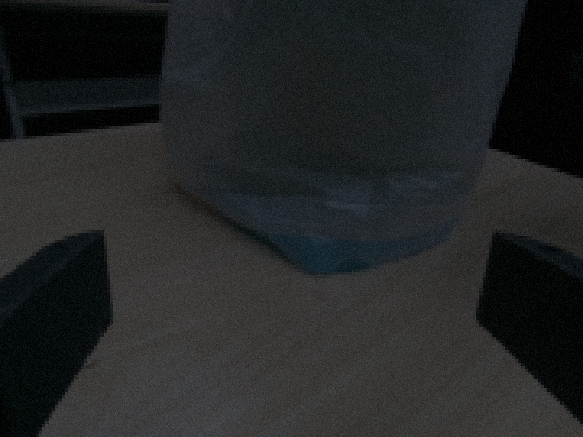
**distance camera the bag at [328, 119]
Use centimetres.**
24.8 cm

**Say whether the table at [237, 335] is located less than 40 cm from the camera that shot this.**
yes

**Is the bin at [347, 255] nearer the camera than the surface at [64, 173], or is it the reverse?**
the bin at [347, 255]

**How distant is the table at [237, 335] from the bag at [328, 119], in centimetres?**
14.1 cm

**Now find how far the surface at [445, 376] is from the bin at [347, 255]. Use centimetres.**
9.6 cm

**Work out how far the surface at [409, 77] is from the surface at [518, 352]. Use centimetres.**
19.1 cm

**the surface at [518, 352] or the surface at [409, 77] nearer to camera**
the surface at [518, 352]

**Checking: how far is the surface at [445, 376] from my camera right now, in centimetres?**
21.8 cm

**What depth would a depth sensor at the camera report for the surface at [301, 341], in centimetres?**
22.4 cm

